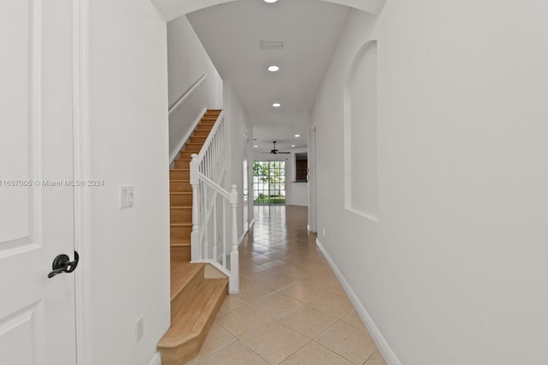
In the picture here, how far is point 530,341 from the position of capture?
2.44 ft

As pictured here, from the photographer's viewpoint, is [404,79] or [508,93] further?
[404,79]

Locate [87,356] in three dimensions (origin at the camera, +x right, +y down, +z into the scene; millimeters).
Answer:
(-763, 713, 1029)

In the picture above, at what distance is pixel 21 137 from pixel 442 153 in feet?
5.17

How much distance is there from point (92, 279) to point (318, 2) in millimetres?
2604

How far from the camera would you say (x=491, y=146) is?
86 cm

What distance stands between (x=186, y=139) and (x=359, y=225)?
3485mm

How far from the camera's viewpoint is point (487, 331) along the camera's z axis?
2.94ft

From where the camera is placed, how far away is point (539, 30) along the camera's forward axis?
706mm

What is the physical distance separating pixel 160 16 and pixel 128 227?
1366 mm

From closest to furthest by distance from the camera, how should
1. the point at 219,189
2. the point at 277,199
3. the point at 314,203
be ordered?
the point at 219,189, the point at 314,203, the point at 277,199

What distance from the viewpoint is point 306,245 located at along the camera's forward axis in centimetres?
475

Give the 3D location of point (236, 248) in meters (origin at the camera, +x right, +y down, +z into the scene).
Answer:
(-0.39, 0.69, 2.65)

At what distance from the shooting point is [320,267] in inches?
137

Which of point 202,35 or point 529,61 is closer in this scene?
point 529,61

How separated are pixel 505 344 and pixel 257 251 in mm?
3682

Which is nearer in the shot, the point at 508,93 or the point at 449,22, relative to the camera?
the point at 508,93

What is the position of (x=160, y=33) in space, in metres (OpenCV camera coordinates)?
(-0.74, -0.98, 1.65)

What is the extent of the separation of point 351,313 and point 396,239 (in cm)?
109

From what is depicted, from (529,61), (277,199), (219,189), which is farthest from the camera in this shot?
(277,199)

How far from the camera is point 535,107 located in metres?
0.72

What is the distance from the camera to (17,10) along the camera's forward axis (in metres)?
0.79

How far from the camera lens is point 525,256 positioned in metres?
0.75
